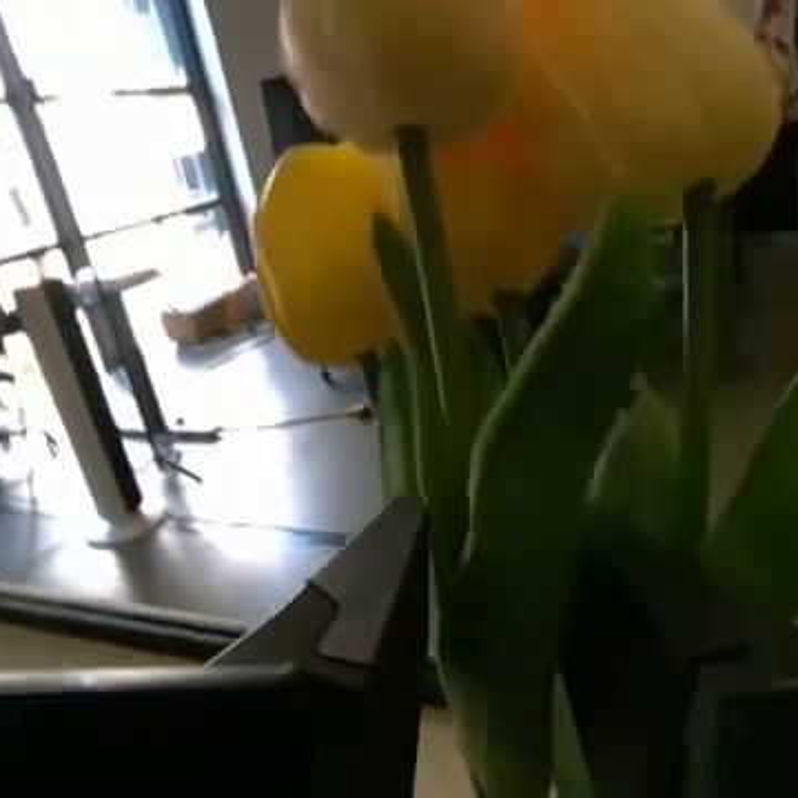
What translation, sideways and vertical only, points the jaws at the leaf at (533, 510)? Answer in mm. -> 1 millimeter to the right / 15 millimeters up
